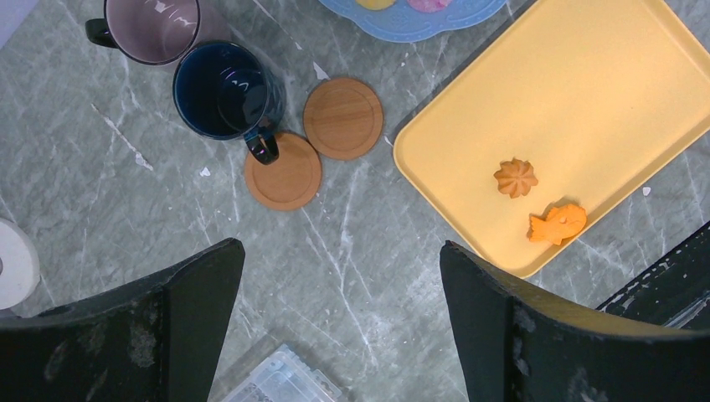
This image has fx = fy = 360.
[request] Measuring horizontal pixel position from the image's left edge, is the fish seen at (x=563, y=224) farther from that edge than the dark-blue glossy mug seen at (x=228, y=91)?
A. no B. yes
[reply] B
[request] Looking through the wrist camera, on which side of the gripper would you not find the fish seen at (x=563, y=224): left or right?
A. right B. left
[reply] B
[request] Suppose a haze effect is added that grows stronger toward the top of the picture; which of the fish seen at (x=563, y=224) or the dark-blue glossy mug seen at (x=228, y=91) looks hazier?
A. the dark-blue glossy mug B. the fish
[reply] A
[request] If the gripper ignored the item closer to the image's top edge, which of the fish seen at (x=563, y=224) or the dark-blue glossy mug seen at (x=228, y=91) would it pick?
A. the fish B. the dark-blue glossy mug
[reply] A
